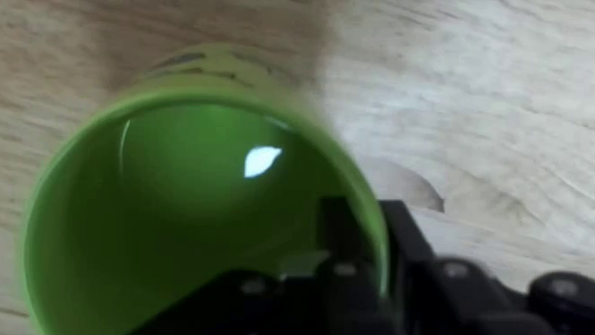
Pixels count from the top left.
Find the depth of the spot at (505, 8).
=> Around 25.6 cm.
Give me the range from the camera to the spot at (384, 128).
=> Around 26.7 cm.
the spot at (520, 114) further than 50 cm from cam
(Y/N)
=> N.
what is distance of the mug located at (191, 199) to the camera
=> Around 23.4 cm.
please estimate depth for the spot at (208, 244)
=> Around 23.3 cm.
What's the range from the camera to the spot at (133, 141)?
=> Around 22.5 cm.
